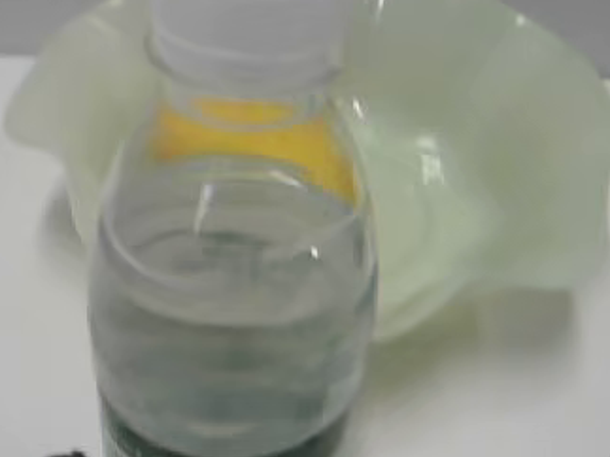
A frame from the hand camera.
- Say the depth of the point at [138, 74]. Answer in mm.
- It's 362 millimetres away.
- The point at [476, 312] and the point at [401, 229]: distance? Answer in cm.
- I'd say 4.9 centimetres.
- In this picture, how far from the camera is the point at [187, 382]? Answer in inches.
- 6.9 inches or so.
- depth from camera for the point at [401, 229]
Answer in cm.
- It's about 35.7 centimetres away.
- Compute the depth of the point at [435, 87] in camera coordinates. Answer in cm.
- Approximately 39.1 centimetres.
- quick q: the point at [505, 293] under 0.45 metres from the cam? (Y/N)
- Y
